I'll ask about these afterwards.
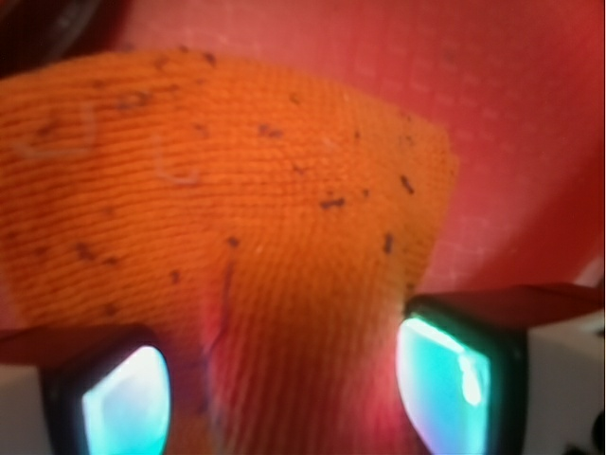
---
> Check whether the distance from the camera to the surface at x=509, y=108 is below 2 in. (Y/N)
N
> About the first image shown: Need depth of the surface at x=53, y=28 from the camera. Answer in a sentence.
It's about 2.3 in away.
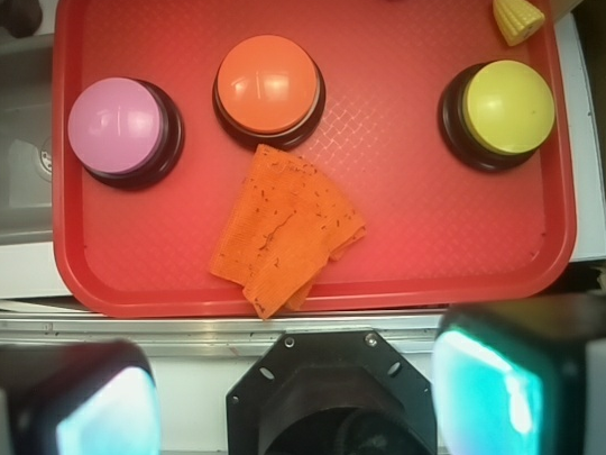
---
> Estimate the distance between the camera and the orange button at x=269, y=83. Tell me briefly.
10.3 in from the camera.
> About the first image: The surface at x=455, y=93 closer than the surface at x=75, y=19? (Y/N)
N
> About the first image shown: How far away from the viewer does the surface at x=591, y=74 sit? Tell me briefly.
3.8 in, roughly.
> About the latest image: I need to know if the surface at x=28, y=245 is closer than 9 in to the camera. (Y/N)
N
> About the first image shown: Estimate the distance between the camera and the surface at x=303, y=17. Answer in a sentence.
The depth is 3.0 in.
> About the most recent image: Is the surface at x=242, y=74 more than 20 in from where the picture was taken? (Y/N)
N
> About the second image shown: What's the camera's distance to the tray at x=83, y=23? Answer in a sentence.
I'd say 11.5 in.
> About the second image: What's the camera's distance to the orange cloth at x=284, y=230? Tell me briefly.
Approximately 10.5 in.
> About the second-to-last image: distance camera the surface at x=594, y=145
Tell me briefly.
Roughly 3.8 in from the viewpoint.
